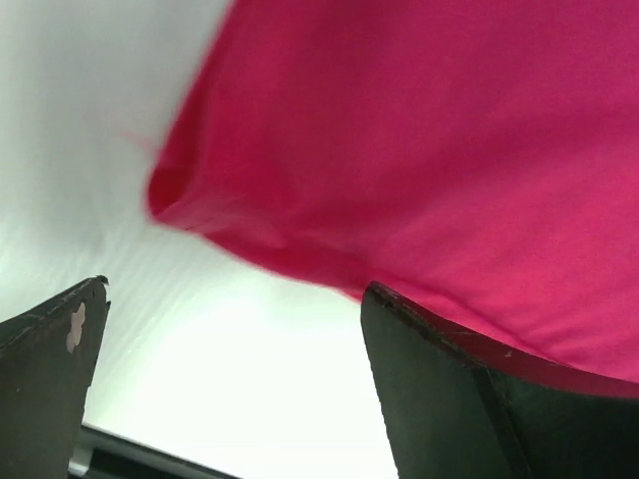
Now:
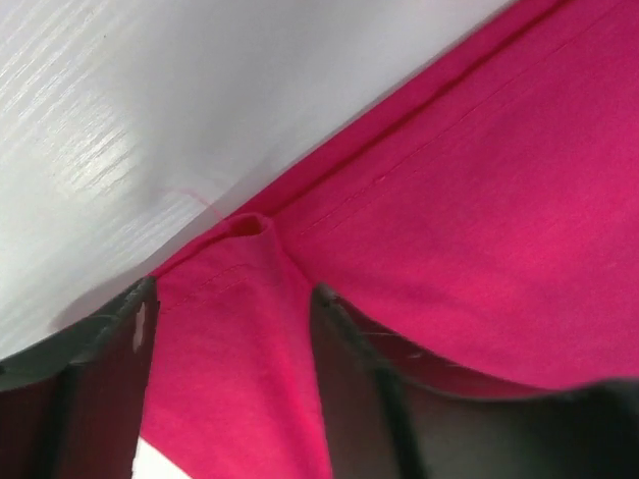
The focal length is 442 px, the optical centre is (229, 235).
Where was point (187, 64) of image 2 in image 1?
out of view
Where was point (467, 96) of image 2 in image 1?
out of view
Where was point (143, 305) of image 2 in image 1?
on the gripper
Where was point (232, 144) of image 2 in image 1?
out of view
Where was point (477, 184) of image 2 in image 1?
out of view
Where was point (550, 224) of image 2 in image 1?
out of view
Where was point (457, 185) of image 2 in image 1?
out of view
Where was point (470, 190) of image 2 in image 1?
out of view
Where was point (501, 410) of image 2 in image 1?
on the gripper
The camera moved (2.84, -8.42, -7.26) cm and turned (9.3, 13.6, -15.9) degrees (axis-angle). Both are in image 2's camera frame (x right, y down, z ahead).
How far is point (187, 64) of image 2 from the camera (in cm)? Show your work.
Same point in image 1: out of view, so can't triangulate
Estimated depth ≈ 15.2 cm
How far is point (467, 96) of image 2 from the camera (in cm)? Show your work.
Same point in image 1: out of view, so can't triangulate
Estimated depth ≈ 16.0 cm
